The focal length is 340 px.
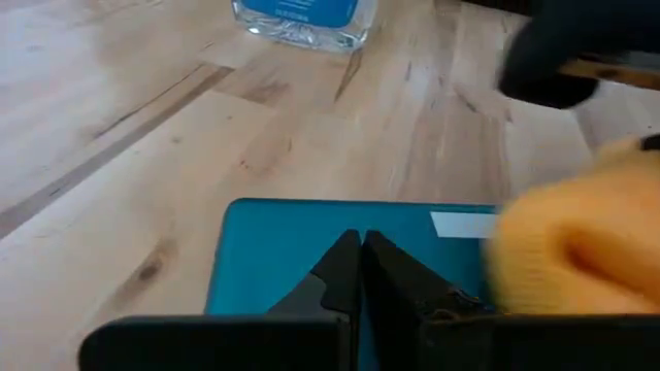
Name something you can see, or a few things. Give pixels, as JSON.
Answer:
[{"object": "cloth", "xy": [572, 253]}, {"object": "tablet", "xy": [278, 247]}]

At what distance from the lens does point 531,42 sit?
126 mm

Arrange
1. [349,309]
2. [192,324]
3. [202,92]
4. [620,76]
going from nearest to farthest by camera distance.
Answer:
[192,324], [349,309], [620,76], [202,92]

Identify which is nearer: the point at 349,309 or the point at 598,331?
the point at 598,331

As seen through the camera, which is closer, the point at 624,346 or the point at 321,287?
the point at 624,346

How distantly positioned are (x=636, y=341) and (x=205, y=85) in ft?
0.781

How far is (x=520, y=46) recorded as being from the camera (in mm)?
133

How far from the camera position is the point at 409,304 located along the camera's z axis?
62 millimetres

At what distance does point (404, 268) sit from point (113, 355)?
5.7 cm

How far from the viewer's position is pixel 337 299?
62mm

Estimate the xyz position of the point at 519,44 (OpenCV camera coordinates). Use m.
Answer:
(0.076, -0.059, 0.135)

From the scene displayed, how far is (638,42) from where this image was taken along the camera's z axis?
0.091 metres

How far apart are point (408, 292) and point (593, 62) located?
0.109 metres

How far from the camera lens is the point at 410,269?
0.076 metres

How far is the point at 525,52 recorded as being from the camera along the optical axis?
0.129m

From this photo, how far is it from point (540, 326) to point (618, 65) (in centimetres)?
12.3

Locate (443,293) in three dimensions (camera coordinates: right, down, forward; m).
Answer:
(0.022, 0.020, 0.065)

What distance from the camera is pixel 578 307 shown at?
109 mm
